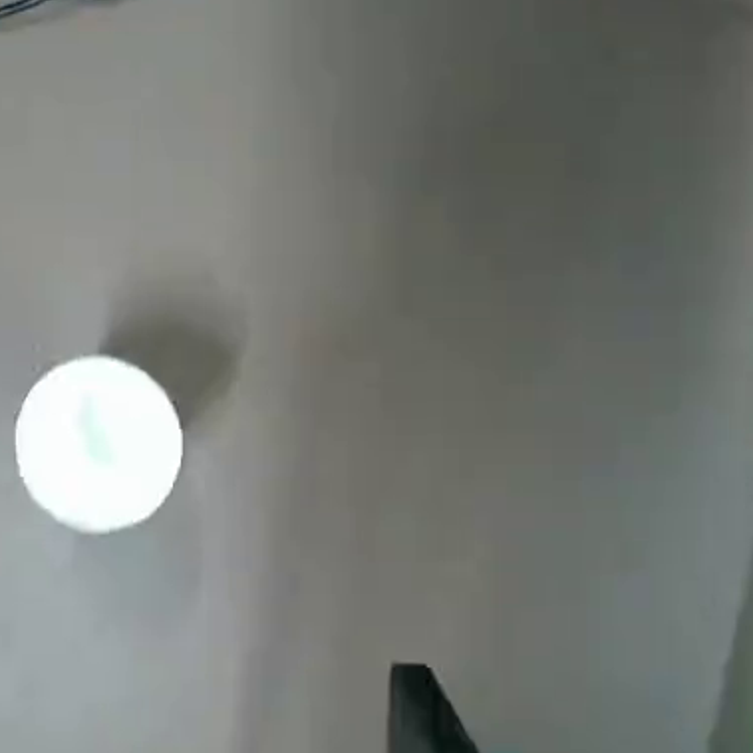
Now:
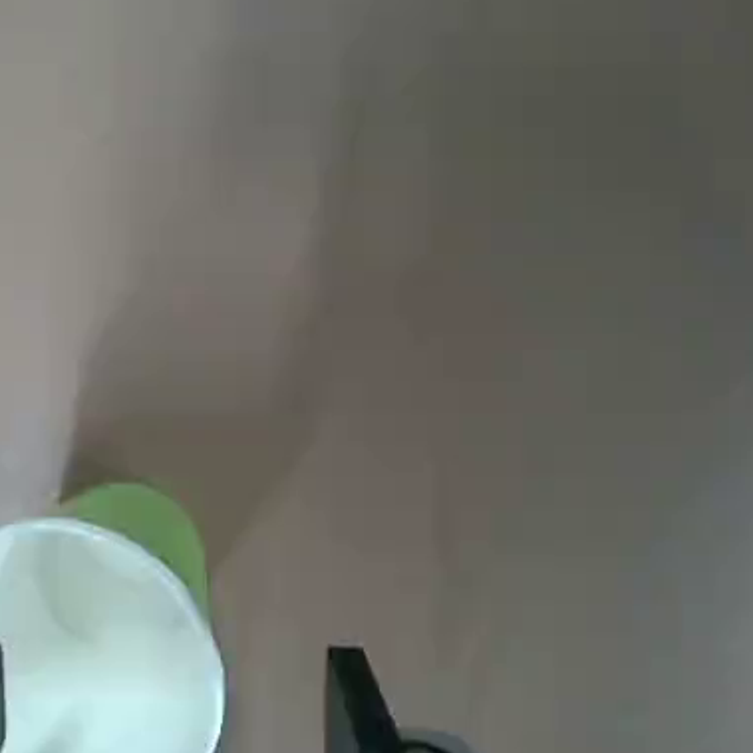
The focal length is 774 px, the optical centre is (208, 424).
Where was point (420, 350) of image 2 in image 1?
[300, 296]
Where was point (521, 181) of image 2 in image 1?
[354, 200]
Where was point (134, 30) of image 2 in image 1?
[136, 117]
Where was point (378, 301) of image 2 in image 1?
[275, 268]
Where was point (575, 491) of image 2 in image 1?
[391, 378]
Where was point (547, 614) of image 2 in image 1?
[378, 452]
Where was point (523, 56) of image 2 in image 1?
[353, 131]
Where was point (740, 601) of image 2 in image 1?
[489, 442]
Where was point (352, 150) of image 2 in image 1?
[259, 183]
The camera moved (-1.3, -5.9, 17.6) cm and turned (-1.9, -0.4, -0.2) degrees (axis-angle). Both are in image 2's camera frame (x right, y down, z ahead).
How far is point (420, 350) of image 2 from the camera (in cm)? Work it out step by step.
Match in image 1: (300, 296)
Lens distortion: small
Corrected for the turn = (300, 296) rotated by (1.9, 0.4, 0.2) degrees = (307, 270)
Parallax in x = 307 - 420 = -113 px
Pixels from centre = 307 - 208 = 99 px
Depth = (focal length * move right - pixels from centre * move ahead) / parallax = (774 * (-1.3) - 99 * 17.6) / (-113) = (-1006.2 - 1742.4) / (-113) = -2748.6 / (-113) = 24.3 cm
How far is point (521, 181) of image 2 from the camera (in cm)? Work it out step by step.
Match in image 1: (354, 200)
Lens distortion: small
Corrected for the turn = (354, 200) rotated by (1.9, 0.4, 0.2) degrees = (362, 172)
Parallax in x = 362 - 521 = -159 px
Pixels from centre = 362 - 208 = 154 px
Depth = (focal length * move right - pixels from centre * move ahead) / parallax = (774 * (-1.3) - 154 * 17.6) / (-159) = (-1006.2 - 2710.4) / (-159) = -3716.6 / (-159) = 23.4 cm
